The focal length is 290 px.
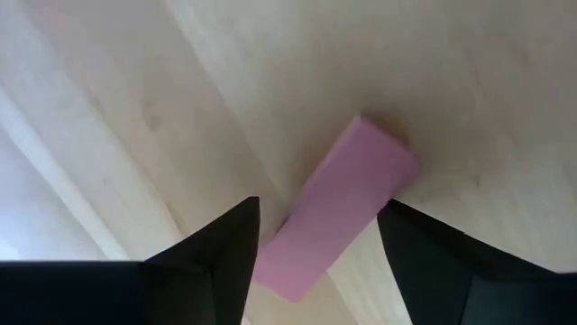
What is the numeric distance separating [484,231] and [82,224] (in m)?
0.172

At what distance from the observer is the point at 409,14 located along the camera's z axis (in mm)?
89

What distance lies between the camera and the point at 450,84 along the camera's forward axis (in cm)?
9.3

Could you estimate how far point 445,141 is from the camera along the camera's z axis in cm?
9.9

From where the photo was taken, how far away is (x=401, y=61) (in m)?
0.093

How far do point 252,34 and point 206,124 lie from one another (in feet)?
0.119

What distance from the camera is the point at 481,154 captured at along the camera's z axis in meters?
0.099

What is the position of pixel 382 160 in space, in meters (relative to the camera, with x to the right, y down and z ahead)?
(0.031, -0.002, 0.099)

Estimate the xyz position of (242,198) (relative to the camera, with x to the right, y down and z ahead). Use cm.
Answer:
(-2.0, 1.3, 11.8)

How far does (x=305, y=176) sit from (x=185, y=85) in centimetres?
5.6

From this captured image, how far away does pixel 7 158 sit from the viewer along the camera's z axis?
0.428 ft

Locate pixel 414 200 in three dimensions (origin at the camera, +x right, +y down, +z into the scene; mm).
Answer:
(45, 13, 107)

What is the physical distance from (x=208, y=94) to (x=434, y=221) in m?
0.086

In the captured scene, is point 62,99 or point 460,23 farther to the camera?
point 62,99

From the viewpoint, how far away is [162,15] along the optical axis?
10.0cm

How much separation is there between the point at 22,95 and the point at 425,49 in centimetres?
15.5

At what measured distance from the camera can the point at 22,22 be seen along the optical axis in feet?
0.357

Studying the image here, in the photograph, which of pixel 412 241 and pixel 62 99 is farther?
pixel 62 99

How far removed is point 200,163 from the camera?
116 mm

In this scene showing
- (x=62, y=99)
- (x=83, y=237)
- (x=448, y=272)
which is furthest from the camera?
(x=83, y=237)

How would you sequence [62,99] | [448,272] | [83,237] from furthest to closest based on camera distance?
[83,237], [62,99], [448,272]

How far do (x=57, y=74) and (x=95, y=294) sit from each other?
0.115 m
